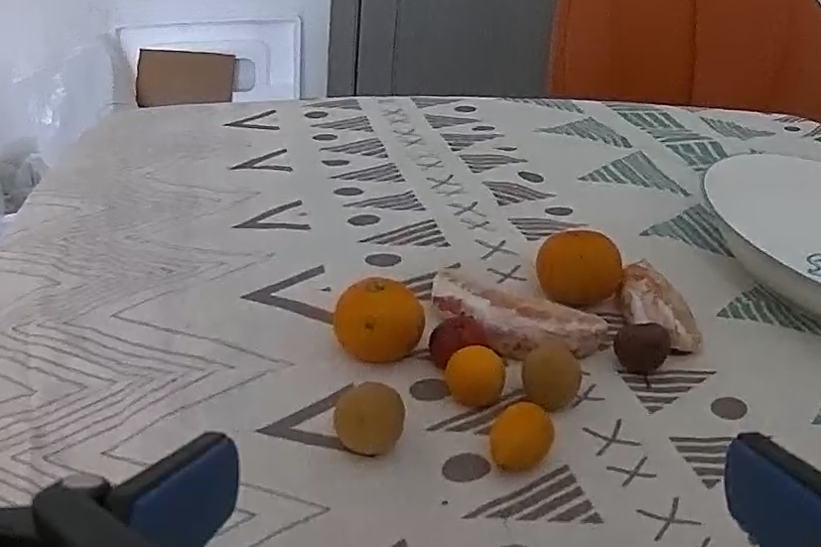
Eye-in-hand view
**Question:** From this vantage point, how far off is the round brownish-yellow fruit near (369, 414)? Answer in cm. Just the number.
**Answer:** 26.1

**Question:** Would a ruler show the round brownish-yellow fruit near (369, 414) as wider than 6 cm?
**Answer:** No.

